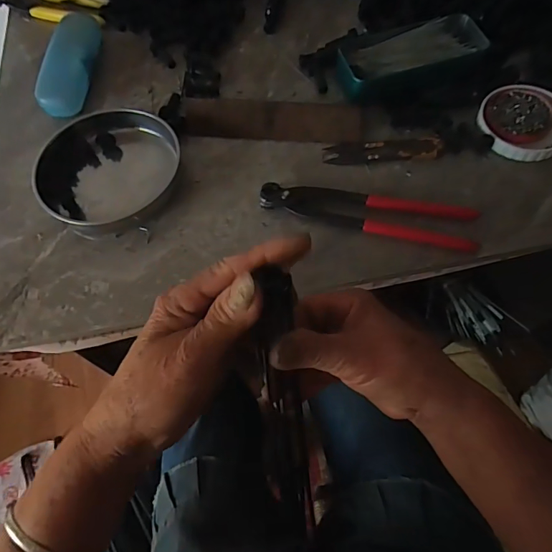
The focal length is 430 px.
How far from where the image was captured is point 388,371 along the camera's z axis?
26.0 centimetres

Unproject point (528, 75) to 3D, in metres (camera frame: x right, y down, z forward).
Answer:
(0.279, -0.221, 0.479)

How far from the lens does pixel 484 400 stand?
263 mm

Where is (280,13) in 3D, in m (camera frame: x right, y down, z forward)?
(0.006, -0.340, 0.563)

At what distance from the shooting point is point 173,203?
0.433 m

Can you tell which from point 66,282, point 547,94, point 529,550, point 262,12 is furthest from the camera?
point 262,12

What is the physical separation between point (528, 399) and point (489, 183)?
882 millimetres

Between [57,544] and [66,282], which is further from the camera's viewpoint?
[66,282]

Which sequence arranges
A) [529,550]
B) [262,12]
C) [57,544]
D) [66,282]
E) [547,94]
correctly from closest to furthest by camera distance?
1. [57,544]
2. [529,550]
3. [66,282]
4. [547,94]
5. [262,12]

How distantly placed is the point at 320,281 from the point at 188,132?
0.757 feet

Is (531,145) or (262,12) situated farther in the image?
(262,12)

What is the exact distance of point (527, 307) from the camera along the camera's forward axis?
3.504 ft

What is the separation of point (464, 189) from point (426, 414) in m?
0.246

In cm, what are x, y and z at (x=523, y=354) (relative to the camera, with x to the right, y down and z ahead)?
(62.8, 19.9, 110.1)

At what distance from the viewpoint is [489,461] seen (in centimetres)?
26.3

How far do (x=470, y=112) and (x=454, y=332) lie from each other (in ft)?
2.778

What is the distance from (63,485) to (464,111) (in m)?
0.472

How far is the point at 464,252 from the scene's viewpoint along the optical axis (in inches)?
15.02

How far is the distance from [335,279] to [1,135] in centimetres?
41.4

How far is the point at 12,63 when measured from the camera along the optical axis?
1.808 feet

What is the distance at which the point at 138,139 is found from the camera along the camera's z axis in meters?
0.480

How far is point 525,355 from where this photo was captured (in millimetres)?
1095

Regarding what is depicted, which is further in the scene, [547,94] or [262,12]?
[262,12]
